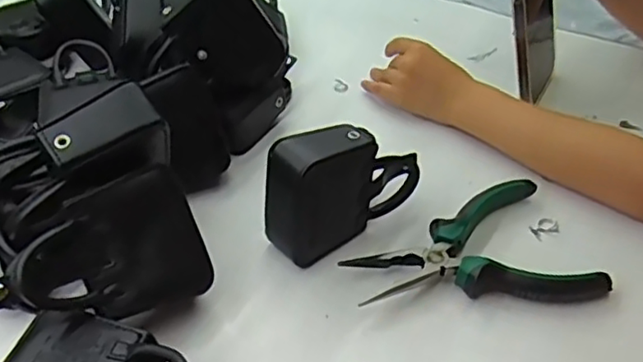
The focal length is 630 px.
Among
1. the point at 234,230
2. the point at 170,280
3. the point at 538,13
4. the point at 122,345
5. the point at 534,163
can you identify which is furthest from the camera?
the point at 538,13

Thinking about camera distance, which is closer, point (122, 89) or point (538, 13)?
point (122, 89)

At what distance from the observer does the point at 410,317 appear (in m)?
0.365

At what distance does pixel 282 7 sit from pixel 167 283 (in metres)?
0.334

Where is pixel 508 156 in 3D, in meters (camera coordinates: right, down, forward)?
(0.142, -0.018, 0.475)

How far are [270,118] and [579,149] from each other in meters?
0.230

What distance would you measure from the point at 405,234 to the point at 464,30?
0.353 m

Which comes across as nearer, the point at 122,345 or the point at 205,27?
the point at 122,345

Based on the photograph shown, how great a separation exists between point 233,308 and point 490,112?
241 millimetres

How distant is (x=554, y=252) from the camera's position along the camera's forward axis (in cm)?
41.3

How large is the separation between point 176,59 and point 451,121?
21.4cm

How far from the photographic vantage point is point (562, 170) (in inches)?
17.73

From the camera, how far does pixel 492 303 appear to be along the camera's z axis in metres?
0.373

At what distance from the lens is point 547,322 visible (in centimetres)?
37.2

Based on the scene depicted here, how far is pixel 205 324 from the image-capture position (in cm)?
36.5

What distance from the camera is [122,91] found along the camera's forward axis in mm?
355

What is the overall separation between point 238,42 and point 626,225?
0.301 meters

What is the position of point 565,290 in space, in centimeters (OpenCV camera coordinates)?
(14.6, 6.6, 37.3)

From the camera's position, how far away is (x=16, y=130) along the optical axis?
0.450 meters

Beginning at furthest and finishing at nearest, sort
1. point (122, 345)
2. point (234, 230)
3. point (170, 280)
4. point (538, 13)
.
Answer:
point (538, 13) > point (234, 230) > point (170, 280) > point (122, 345)

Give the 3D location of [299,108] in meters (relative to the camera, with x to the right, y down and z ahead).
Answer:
(-0.019, -0.063, 0.545)

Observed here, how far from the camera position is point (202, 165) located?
0.447m

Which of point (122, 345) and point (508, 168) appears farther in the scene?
point (508, 168)
